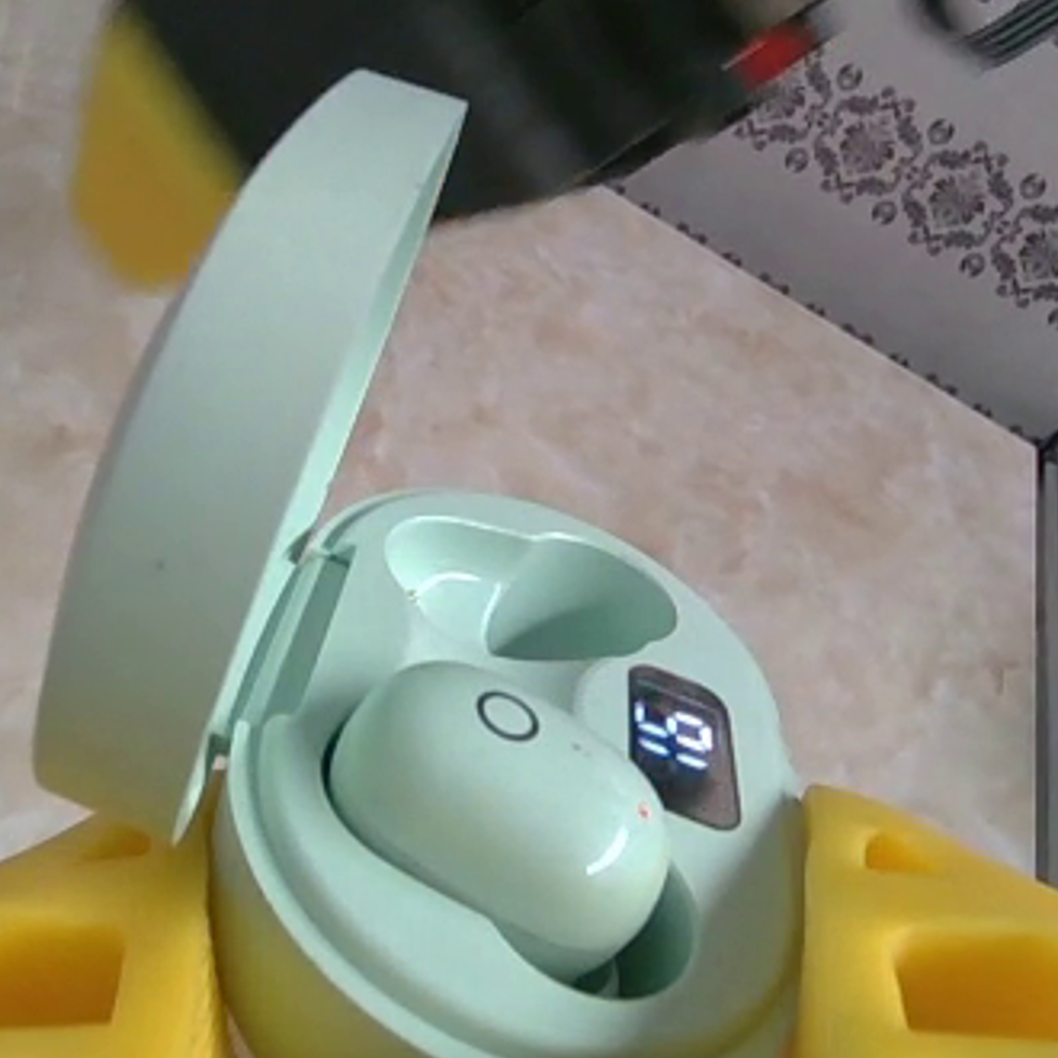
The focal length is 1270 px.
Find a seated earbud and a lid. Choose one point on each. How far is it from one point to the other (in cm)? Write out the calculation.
Seated earbud: at (469, 783), depth ≈ 7.2 cm
Lid: at (242, 408), depth ≈ 6.8 cm
Gap in the image plane ≈ 2.5 cm
Depth gap = 7.2 - 6.8 = 0.4 cm
Total distance = sqrt(gap in the image plane^2 + depth gap^2) = sqrt(2.5^2 + 0.4^2) = 2.5 cm
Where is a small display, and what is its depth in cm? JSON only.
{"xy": [684, 751], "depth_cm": 8.9}
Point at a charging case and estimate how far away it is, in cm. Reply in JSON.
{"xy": [226, 626], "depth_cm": 6.9}
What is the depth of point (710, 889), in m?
0.078
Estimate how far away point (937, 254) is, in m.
0.734
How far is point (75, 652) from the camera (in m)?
0.070
